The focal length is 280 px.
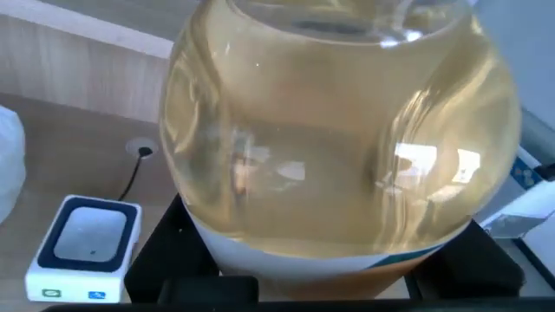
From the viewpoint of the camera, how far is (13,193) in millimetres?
396

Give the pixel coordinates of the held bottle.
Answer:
(337, 130)
